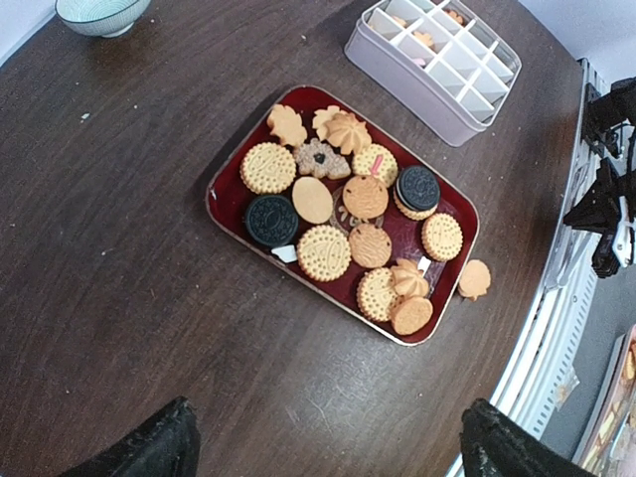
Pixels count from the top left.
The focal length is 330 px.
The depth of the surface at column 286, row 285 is 28.6 centimeters.
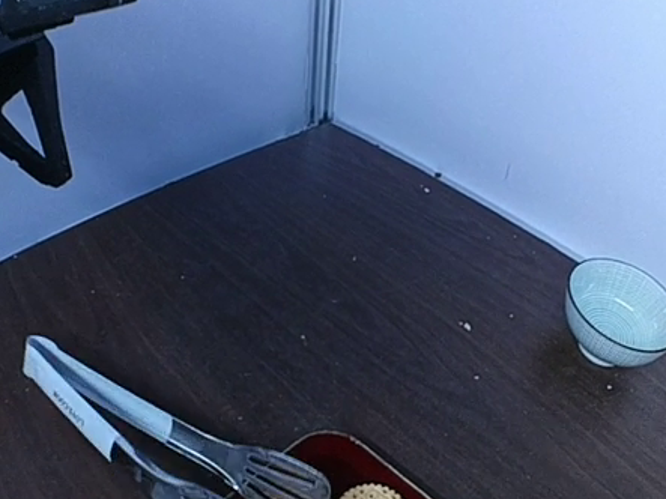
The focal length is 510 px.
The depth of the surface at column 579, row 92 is 46.8 centimeters.
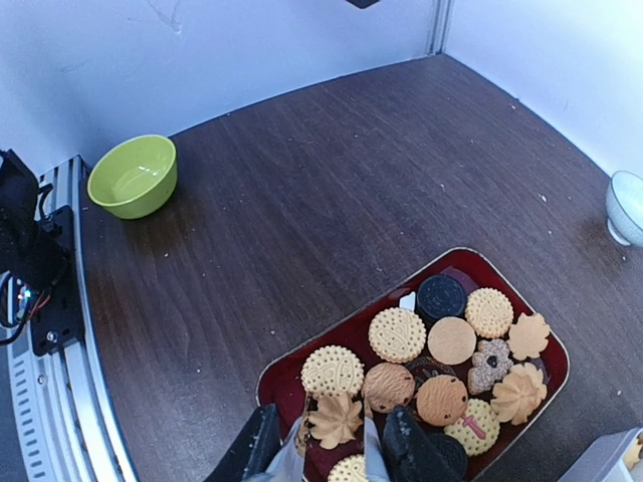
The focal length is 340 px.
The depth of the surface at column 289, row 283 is 31.1 centimeters.
